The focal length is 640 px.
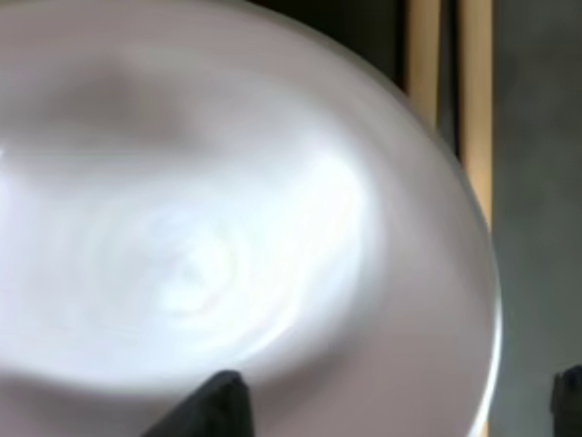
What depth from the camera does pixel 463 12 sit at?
136 millimetres

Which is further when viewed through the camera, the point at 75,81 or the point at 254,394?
the point at 254,394

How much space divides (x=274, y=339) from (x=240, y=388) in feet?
0.183

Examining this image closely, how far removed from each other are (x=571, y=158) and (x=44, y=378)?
13.4 centimetres

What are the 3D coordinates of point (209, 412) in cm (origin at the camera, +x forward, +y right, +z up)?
(8.9, -1.0, -2.6)

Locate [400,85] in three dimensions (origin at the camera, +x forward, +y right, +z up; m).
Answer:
(0.144, 0.025, 0.030)

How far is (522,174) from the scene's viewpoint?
154 millimetres

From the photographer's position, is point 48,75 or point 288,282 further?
point 288,282

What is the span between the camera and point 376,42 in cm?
14.0

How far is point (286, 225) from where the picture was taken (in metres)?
0.147

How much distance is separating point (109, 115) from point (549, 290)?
117mm

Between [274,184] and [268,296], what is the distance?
0.090 feet

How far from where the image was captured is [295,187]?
14.4 cm

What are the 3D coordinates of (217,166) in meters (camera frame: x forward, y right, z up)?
(0.142, -0.015, 0.011)

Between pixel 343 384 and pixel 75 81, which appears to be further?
pixel 343 384

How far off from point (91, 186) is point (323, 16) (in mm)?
61

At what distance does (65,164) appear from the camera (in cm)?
13.9

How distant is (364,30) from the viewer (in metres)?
0.139

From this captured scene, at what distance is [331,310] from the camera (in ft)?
0.500

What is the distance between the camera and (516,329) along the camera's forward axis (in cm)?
16.8

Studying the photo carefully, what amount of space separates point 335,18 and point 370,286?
6.0 centimetres
